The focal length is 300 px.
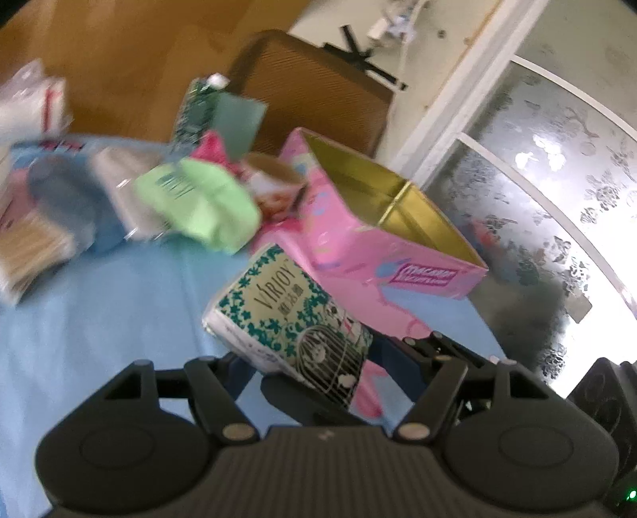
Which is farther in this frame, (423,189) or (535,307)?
(423,189)

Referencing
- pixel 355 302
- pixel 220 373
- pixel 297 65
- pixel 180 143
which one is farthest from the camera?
pixel 297 65

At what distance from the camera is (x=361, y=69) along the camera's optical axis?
1.576ft

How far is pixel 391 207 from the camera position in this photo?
25.84 inches

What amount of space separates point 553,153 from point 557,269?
0.248m

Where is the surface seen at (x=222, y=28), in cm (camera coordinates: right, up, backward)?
(-16.0, 37.9, -31.9)

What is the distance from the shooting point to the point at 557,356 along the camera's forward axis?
45.8cm

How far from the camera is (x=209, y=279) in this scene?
237 mm

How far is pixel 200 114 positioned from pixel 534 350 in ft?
2.472

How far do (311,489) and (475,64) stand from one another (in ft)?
2.662

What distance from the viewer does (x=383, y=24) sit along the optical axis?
15.30 inches

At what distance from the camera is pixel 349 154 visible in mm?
554

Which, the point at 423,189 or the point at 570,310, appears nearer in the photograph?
the point at 570,310

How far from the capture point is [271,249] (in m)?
0.139

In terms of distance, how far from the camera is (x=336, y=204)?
1.036 feet

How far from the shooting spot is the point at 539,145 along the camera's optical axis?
1.550 feet

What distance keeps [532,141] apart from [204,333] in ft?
2.283

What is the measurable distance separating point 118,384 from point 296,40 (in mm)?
530

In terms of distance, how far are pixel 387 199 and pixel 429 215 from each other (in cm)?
11.2

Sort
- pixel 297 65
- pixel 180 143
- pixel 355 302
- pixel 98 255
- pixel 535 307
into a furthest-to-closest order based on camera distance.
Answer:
pixel 535 307, pixel 297 65, pixel 180 143, pixel 355 302, pixel 98 255

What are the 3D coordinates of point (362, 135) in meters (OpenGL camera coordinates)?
(0.078, 0.294, -0.580)

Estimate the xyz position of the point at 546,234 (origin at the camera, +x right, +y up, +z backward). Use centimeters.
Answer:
(45.3, 8.1, -48.2)

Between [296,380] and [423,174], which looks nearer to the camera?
[296,380]
